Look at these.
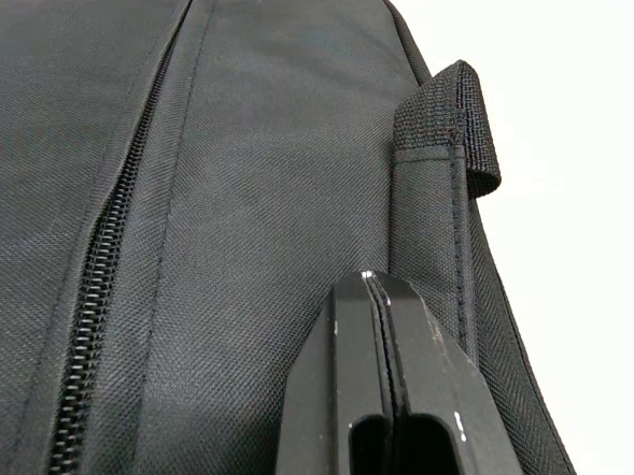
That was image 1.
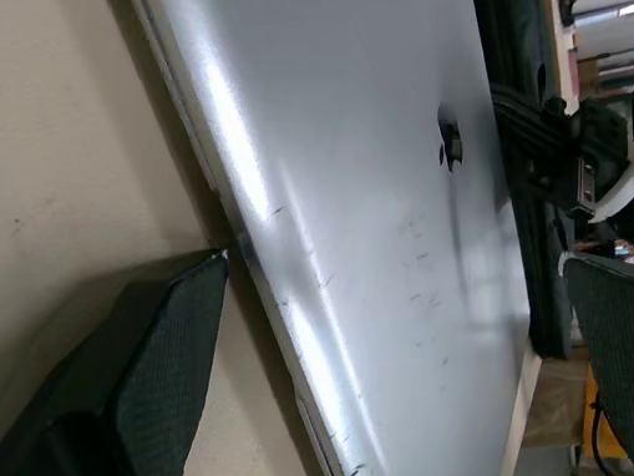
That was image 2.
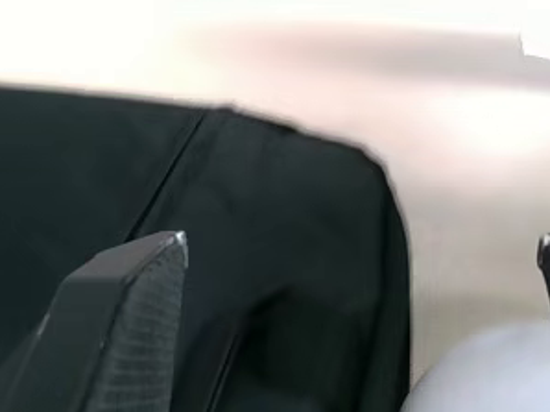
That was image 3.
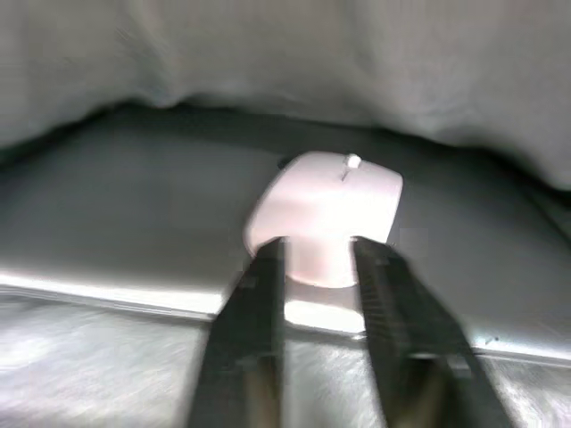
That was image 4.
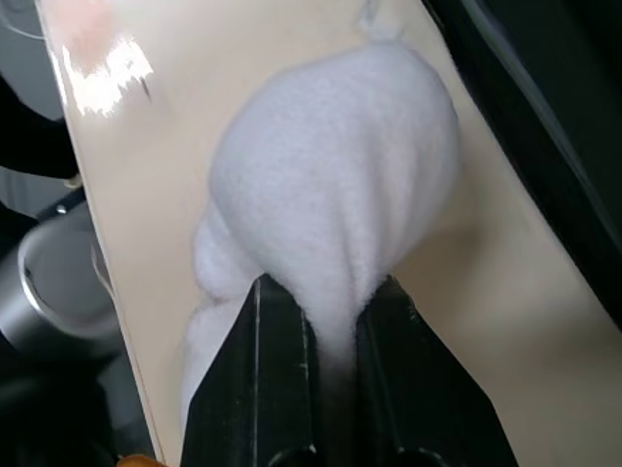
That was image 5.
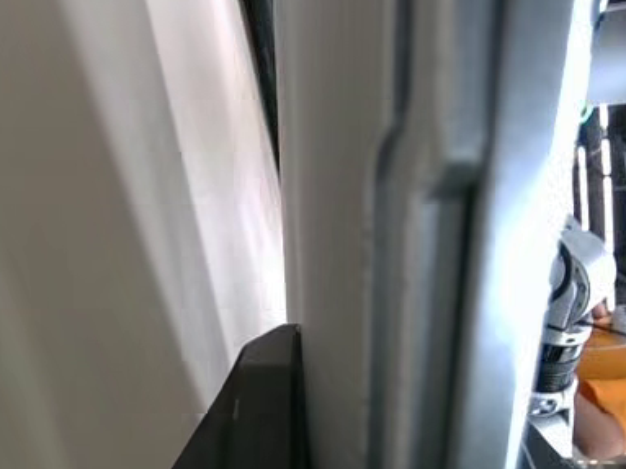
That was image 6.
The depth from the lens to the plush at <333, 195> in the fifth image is 8 cm.
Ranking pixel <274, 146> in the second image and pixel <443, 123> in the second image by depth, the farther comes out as pixel <443, 123> in the second image.
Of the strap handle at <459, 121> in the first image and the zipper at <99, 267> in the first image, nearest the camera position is the zipper.
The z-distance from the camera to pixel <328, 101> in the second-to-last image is 8 cm.
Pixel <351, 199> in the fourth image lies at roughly 14 cm from the camera.
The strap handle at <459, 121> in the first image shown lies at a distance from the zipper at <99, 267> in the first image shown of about 10 cm.
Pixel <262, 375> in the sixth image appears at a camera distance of 7 cm.
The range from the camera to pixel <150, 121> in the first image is 12 cm.
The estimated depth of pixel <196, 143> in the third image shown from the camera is 31 cm.
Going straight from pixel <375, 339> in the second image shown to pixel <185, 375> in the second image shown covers 6 cm.
